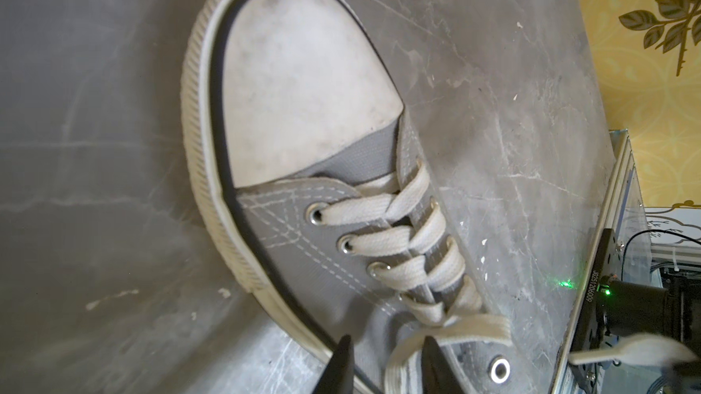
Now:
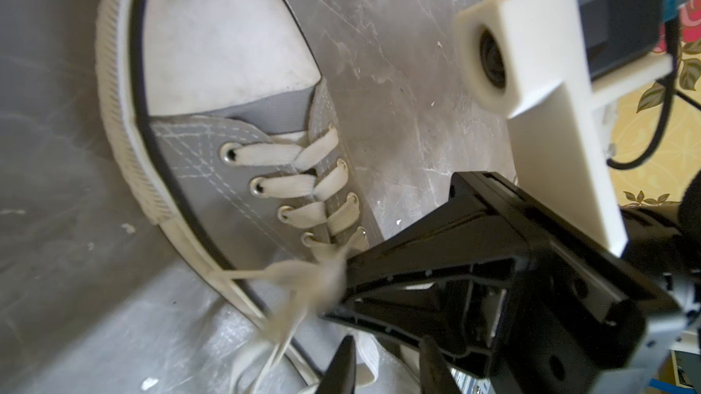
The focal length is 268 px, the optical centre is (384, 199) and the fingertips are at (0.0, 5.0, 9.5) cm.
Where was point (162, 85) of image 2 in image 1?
[245, 153]
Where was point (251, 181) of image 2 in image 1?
[339, 240]
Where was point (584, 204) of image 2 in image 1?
out of view
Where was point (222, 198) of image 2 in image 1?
[310, 261]
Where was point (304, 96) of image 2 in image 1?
[388, 133]
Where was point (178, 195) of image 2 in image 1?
[268, 265]
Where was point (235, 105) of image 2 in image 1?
[318, 161]
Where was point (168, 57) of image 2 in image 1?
[248, 121]
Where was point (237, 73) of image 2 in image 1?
[317, 124]
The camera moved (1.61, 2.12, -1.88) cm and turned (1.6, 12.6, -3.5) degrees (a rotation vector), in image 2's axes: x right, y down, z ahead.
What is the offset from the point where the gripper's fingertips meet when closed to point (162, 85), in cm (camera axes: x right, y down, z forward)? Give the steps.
Same point in image 1: (245, 153)
Lens distortion: small
Without the rotation = (245, 153) rotated by (-1.6, -12.6, 3.5) degrees = (164, 142)
Parallax in y = 142 - 85 = 57 px
Pixels from centre = 142 - 199 = -57 px
Depth = (focal length · move down - pixels from centre · move ahead) / parallax = (268 · 2.12 - (-57) · (-1.88)) / 57 = (568.16 - 107.16) / 57 = 461 / 57 = 8.1 cm
Right of the camera ≈ -6.7 cm
Down from the camera ≈ -3.2 cm
From the fingertips = (right, down, depth) - fingertips = (-6.7, -3.2, 8.1) - (0.0, 5.0, 9.5) = (-6.7, -8.2, -1.4) cm
If I closed now, would that point be between the fingertips? no
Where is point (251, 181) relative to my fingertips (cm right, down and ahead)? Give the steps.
Same point in image 1: (339, 240)
Lens distortion: small
Without the rotation = (339, 240) rotated by (-1.6, -12.6, 3.5) degrees = (272, 246)
Parallax in y = 246 - 181 = 65 px
Pixels from centre = 246 - 199 = 47 px
Depth = (focal length · move down - pixels from centre · move ahead) / parallax = (268 · 2.12 - 47 · (-1.88)) / 65 = (568.16 - (-88.36)) / 65 = 656.52 / 65 = 10.1 cm
Right of the camera = (x - centre x) · depth / focal length = (251 - 384) · 10.1 / 268 = -5.0 cm
Down from the camera = (y - centre y) · depth / focal length = (181 - 199) · 10.1 / 268 = -0.7 cm
From the fingertips = (right, down, depth) - fingertips = (-5.0, -0.7, 10.1) - (0.0, 5.0, 9.5) = (-5.0, -5.7, 0.6) cm
If I closed now, would that point be between the fingertips? no
